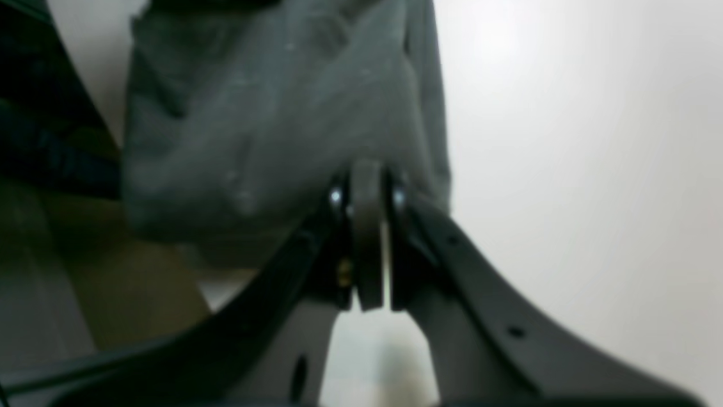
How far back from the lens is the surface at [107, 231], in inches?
Maybe 51.6 in.
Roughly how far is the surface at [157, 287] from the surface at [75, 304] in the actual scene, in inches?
It's about 13.4 in.
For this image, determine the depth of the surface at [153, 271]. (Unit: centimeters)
I'd estimate 122.2 cm.
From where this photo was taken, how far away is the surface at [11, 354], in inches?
The surface at [11, 354] sits about 41.8 in away.
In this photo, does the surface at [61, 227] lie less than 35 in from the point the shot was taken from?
No.
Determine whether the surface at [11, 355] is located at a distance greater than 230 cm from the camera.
No.
